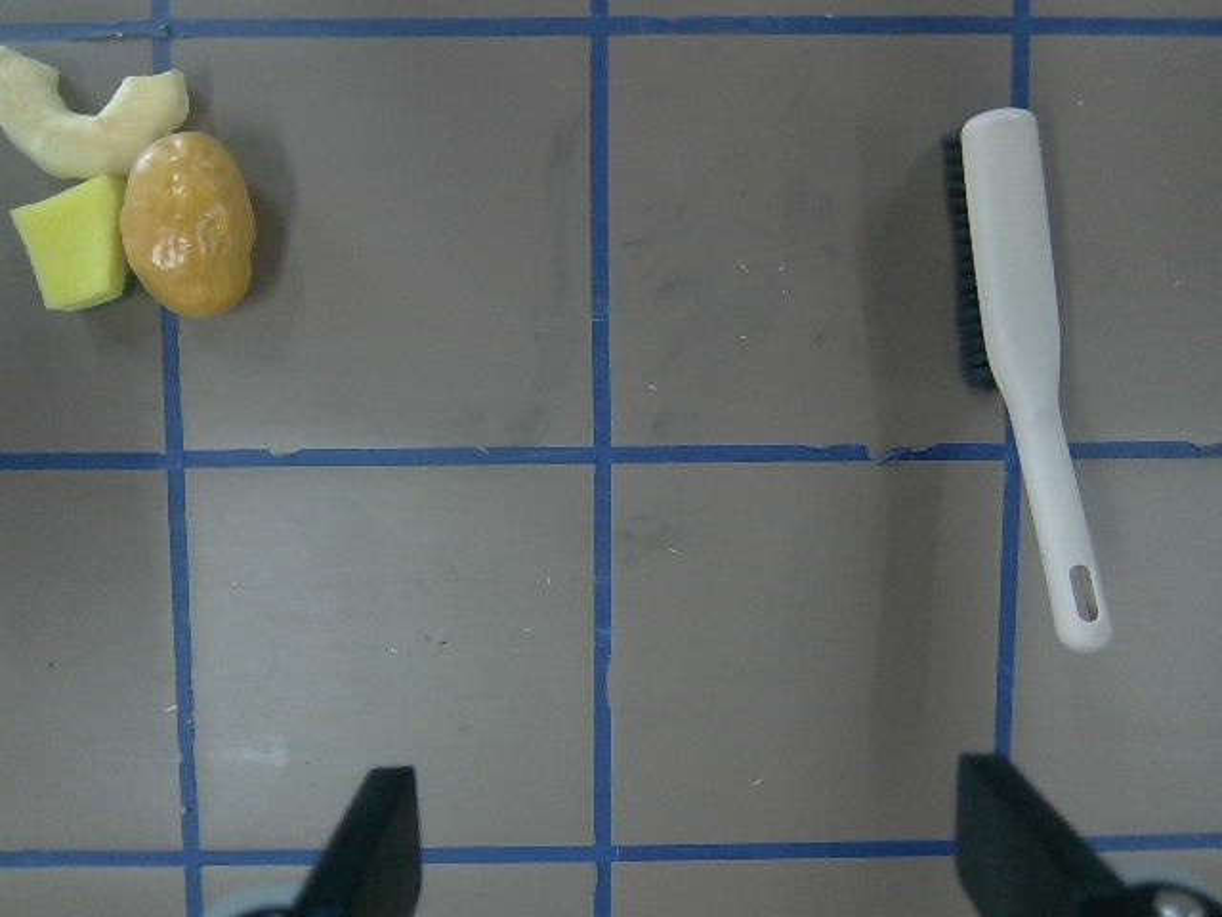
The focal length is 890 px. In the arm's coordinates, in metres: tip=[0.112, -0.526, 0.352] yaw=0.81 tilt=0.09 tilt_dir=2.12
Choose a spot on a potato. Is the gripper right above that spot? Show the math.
Potato: at (188, 218)
Going straight down, the gripper lands at: (627, 551)
Offset right in the picture ≈ -0.221 m
Offset up in the picture ≈ 0.182 m
Picture right, in the arm's axes = (cos(yaw), sin(yaw)) = (cos(0.81), sin(0.81)) = (0.689, 0.724)
Picture up, in the arm's axes = (-sin(yaw), cos(yaw)) = (-0.724, 0.689)
Move = offset right × picture right + offset up × picture up = -0.221 × (0.689, 0.724) + 0.182 × (-0.724, 0.689) = (-0.284, -0.035) m
New position = tip + move = (0.112, -0.526) + (-0.284, -0.035) = (-0.172, -0.561) m
Length of the move = √((-0.284)² + (-0.035)²) = 0.286 m
Lined up (within 0.02 m)? 0.286 ≥ 0.02, so no
